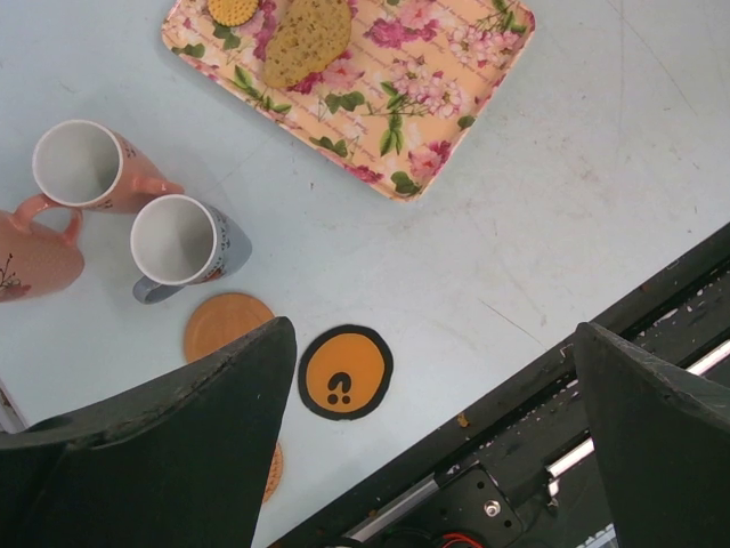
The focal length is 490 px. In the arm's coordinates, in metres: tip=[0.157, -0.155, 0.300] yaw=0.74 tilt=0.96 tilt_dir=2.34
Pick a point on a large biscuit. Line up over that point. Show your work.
Large biscuit: at (311, 37)
Going straight down, the gripper lands at: (451, 318)
Gap right in the image ≈ -0.121 m
Gap up in the image ≈ 0.251 m
Image right, in the arm's axes = (cos(yaw), sin(yaw)) = (cos(0.74), sin(0.74)) = (0.738, 0.674)
Image up, in the arm's axes = (-sin(yaw), cos(yaw)) = (-0.674, 0.738)
Move = gap right * image right + gap up * image up = -0.121 * (0.738, 0.674) + 0.251 * (-0.674, 0.738) = (-0.258, 0.104) m
Goal = tip + move = (0.157, -0.155) + (-0.258, 0.104) = (-0.101, -0.051) m
Length of the move = sqrt((-0.258)^2 + 0.104^2) = 0.278 m
Lined up to begin with (within 0.02 m)? 0.278 >= 0.02, so no
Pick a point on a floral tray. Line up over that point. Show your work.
Floral tray: at (382, 111)
Going straight down, the gripper lands at: (451, 318)
Gap right in the image ≈ -0.062 m
Gap up in the image ≈ 0.190 m
Image right, in the arm's axes = (cos(yaw), sin(yaw)) = (cos(0.74), sin(0.74)) = (0.738, 0.674)
Image up, in the arm's axes = (-sin(yaw), cos(yaw)) = (-0.674, 0.738)
Move = gap right * image right + gap up * image up = -0.062 * (0.738, 0.674) + 0.190 * (-0.674, 0.738) = (-0.174, 0.098) m
Goal = tip + move = (0.157, -0.155) + (-0.174, 0.098) = (-0.017, -0.057) m
Length of the move = sqrt((-0.174)^2 + 0.098^2) = 0.200 m
Lined up to begin with (within 0.02 m)? 0.200 >= 0.02, so no
